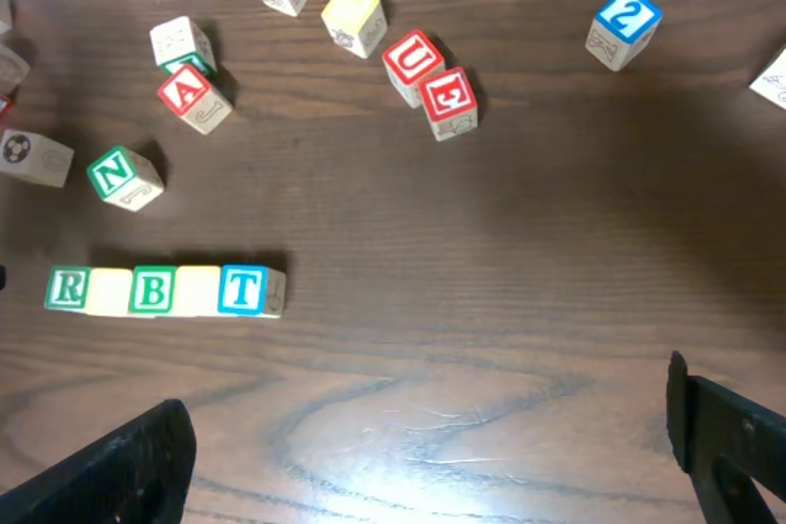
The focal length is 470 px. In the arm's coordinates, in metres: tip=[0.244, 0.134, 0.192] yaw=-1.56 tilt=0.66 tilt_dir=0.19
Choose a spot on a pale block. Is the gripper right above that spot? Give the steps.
Pale block: at (34, 159)
Spot straight below the gripper: (467, 389)
Offset right in the picture ≈ -0.297 m
Offset up in the picture ≈ 0.151 m
Picture right, in the arm's axes = (cos(yaw), sin(yaw)) = (cos(-1.56), sin(-1.56)) = (0.011, -1.000)
Picture up, in the arm's axes = (-sin(yaw), cos(yaw)) = (1.000, 0.011)
Move = offset right * picture right + offset up * picture up = -0.297 * (0.011, -1.000) + 0.151 * (1.000, 0.011) = (0.148, 0.299) m
Target = tip + move = (0.244, 0.134) + (0.148, 0.299) = (0.392, 0.433) m
Distance to move = sqrt(0.148^2 + 0.299^2) = 0.334 m
Lined up (within 0.02 m)? 0.334 >= 0.02, so no
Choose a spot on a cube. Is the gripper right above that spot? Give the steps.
Cube: at (124, 175)
Spot straight below the gripper: (467, 389)
Offset right in the picture ≈ -0.224 m
Offset up in the picture ≈ 0.135 m
Picture right, in the arm's axes = (cos(yaw), sin(yaw)) = (cos(-1.56), sin(-1.56)) = (0.011, -1.000)
Picture up, in the arm's axes = (-sin(yaw), cos(yaw)) = (1.000, 0.011)
Move = offset right * picture right + offset up * picture up = -0.224 * (0.011, -1.000) + 0.135 * (1.000, 0.011) = (0.133, 0.225) m
Target = tip + move = (0.244, 0.134) + (0.133, 0.225) = (0.377, 0.359) m
Distance to move = sqrt(0.133^2 + 0.225^2) = 0.261 m
Lined up (within 0.02 m)? 0.261 >= 0.02, so no
